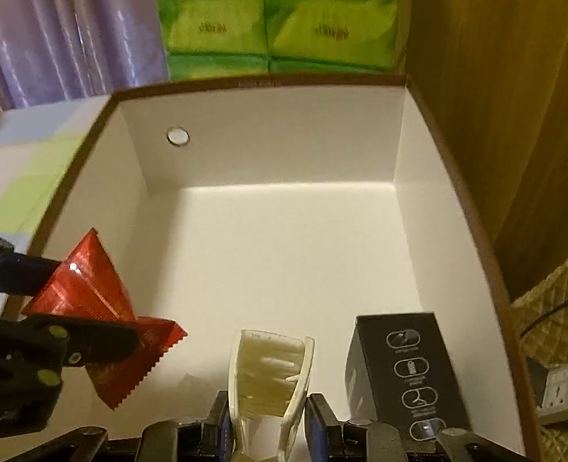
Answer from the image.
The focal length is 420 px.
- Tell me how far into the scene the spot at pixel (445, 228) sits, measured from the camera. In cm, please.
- approx. 25.5 centimetres
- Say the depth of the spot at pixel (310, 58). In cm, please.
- approx. 41.5 centimetres
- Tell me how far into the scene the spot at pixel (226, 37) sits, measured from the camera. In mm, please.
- approx. 429 millimetres
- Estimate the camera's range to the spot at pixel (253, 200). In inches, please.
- approx. 15.4 inches
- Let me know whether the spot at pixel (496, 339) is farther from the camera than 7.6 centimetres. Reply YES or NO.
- YES
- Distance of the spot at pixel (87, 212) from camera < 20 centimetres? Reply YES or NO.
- NO
